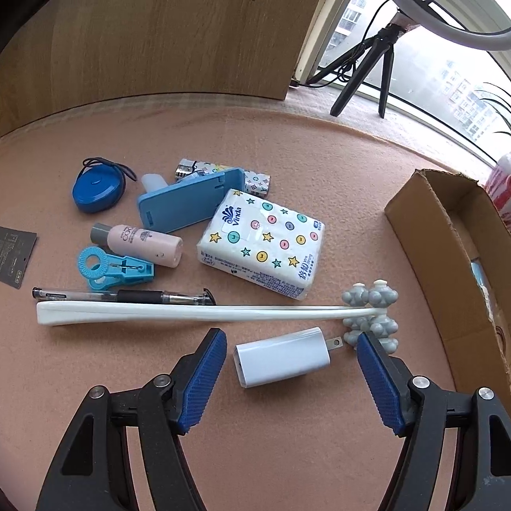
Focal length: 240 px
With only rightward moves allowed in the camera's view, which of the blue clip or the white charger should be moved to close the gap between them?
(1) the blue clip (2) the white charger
(1) the blue clip
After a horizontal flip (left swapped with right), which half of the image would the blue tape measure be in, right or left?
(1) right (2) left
(1) right
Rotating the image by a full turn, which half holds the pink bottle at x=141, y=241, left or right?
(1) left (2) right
(1) left
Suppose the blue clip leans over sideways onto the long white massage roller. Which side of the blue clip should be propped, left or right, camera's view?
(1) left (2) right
(2) right
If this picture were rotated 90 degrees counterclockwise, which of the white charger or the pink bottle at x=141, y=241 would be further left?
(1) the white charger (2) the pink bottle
(2) the pink bottle
